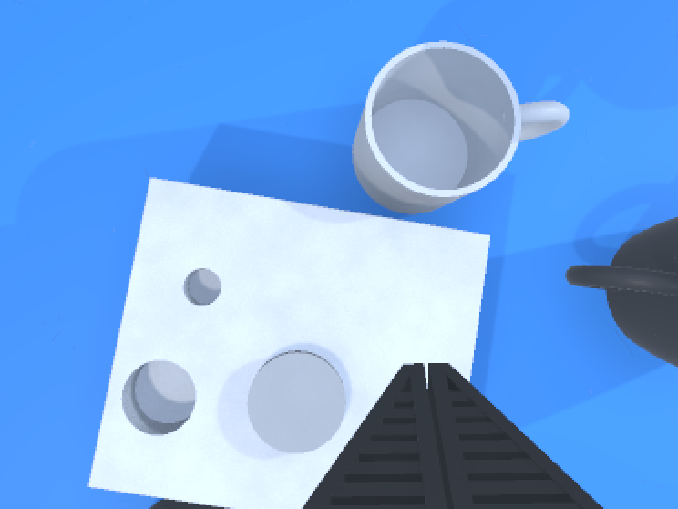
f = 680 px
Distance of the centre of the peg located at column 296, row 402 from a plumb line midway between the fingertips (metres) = 0.045 m
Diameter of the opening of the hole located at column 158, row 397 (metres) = 0.033 m
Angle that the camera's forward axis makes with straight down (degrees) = 2°
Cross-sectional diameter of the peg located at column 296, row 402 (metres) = 0.043 m
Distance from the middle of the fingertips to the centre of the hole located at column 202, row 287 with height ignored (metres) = 0.074 m
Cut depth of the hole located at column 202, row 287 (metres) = 0.014 m
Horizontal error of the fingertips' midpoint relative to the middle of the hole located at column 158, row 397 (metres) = 0.096 m
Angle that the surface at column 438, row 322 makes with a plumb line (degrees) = 90°
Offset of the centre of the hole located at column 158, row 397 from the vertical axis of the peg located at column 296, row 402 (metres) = 0.062 m
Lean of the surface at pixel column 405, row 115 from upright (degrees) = 90°
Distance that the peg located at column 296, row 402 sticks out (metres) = 0.007 m
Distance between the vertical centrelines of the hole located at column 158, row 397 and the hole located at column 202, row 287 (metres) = 0.052 m
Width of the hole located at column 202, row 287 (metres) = 0.017 m
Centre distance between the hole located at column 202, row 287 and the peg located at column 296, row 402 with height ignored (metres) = 0.067 m
